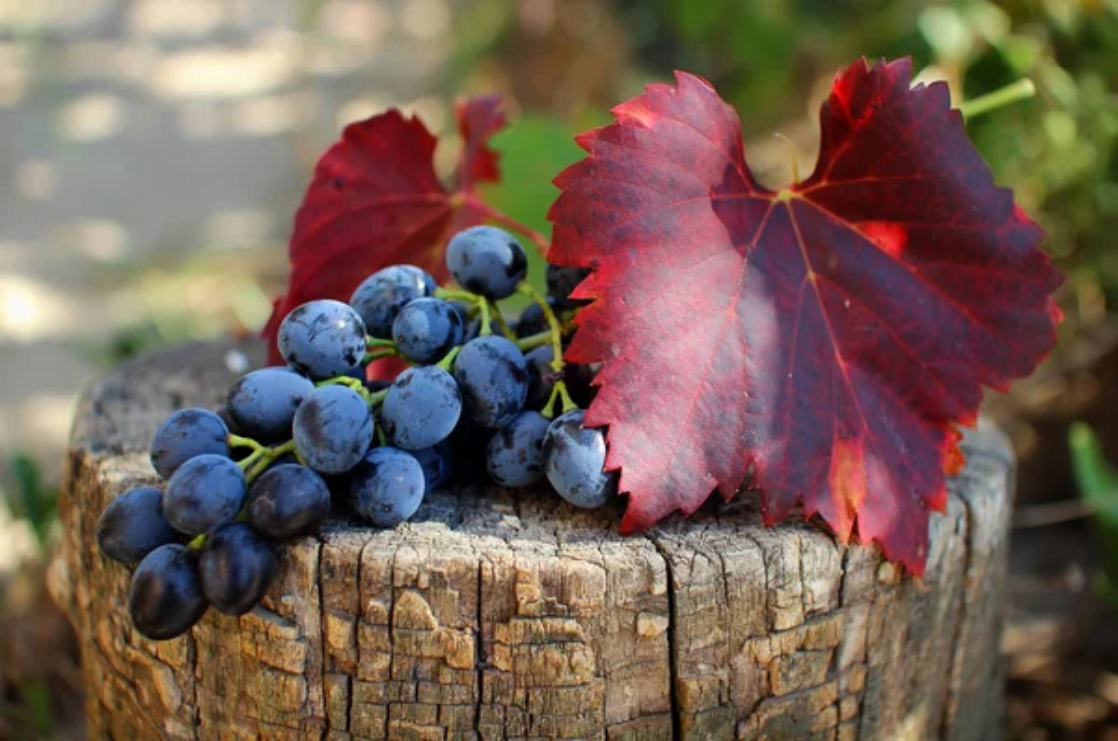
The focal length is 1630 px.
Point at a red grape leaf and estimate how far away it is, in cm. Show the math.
Position in the image: (798, 306)
Endpoints: (548, 257), (1051, 347)
Size in the image = sqrt((1051 - 548)^2 + (347 - 257)^2) = 511 px
True size: about 11.6 cm
Depth = focal length * true size / size in the image = 1630 * 11.6 / 511 = 37.0 cm
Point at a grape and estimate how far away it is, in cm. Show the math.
Position in the image: (166, 592)
Endpoints: (159, 639), (174, 544)
Size in the image = sqrt((174 - 159)^2 + (639 - 544)^2) = 96 px
True size: about 2.0 cm
Depth = focal length * true size / size in the image = 1630 * 2.0 / 96 = 34.0 cm
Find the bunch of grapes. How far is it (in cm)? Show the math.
Position in the image: (362, 429)
Endpoints: (116, 559), (574, 309)
Size in the image = sqrt((574 - 116)^2 + (559 - 309)^2) = 522 px
True size: about 11.4 cm
Depth = focal length * true size / size in the image = 1630 * 11.4 / 522 = 35.6 cm
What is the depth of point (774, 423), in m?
0.362
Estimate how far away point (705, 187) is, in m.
0.369
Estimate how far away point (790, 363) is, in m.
0.366
